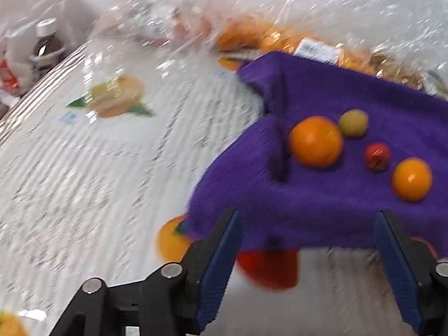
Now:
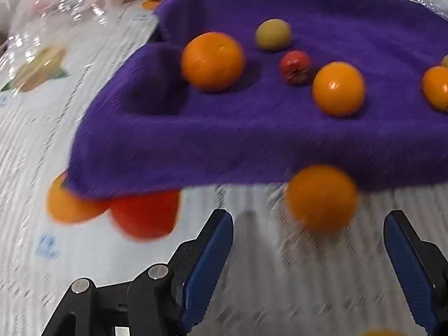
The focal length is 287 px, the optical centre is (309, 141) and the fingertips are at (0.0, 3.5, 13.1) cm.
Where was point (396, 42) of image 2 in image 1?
[438, 139]
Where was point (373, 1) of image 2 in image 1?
[419, 99]
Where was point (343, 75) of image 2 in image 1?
[418, 170]
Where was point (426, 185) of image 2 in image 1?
out of view
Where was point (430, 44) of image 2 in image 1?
out of view
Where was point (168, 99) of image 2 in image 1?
[281, 170]
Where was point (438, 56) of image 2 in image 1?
out of view
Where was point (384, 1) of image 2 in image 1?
[428, 100]
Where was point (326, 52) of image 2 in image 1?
[390, 144]
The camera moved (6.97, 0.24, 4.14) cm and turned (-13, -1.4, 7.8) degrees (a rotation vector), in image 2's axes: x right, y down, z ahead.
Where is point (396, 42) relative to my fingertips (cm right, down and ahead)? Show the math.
Same point in image 1: (438, 139)
Lens distortion: too large to triangulate
Depth by eye ≈ 26.8 cm
Right of the camera ≈ 8.8 cm
Down from the camera ≈ -10.0 cm
Offset = (right, down, depth) − fingertips = (8.8, -10.0, 26.8) − (0.0, 3.5, 13.1) = (8.8, -13.5, 13.7) cm
Between the fingers? no
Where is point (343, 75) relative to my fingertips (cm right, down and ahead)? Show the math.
Same point in image 1: (418, 170)
Lens distortion: too large to triangulate
Depth by eye ≈ 16.7 cm
Right of the camera = (x − centre x) × depth ÷ focal length = (343 − 309) × 16.7 ÷ 287 = 2.0 cm
Down from the camera = (y − centre y) × depth ÷ focal length = (75 − 141) × 16.7 ÷ 287 = -3.8 cm
Offset = (right, down, depth) − fingertips = (2.0, -3.8, 16.7) − (0.0, 3.5, 13.1) = (2.0, -7.3, 3.6) cm
Between the fingers? no
